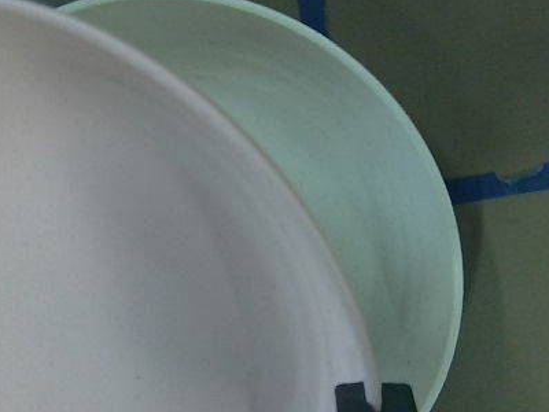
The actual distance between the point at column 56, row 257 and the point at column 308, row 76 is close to 0.096 metres.
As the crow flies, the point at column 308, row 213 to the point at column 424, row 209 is 0.073 metres.
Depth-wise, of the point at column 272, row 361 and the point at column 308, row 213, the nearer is the point at column 308, row 213.
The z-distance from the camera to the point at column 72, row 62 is 0.163 metres.
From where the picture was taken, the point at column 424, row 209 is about 0.213 metres away.
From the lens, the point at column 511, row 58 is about 0.217 metres away.
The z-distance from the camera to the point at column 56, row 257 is 0.194 metres.
